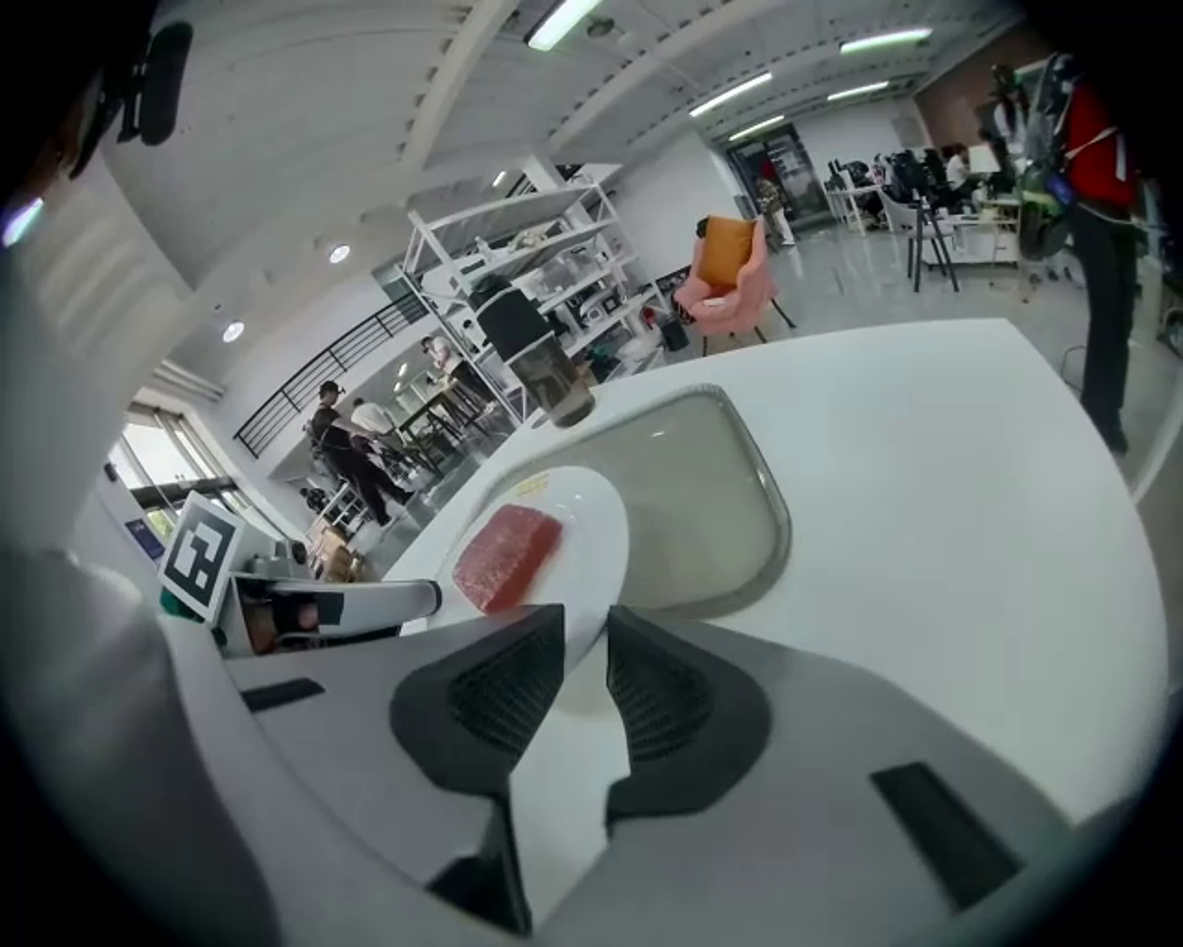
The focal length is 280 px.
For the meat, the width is 59mm.
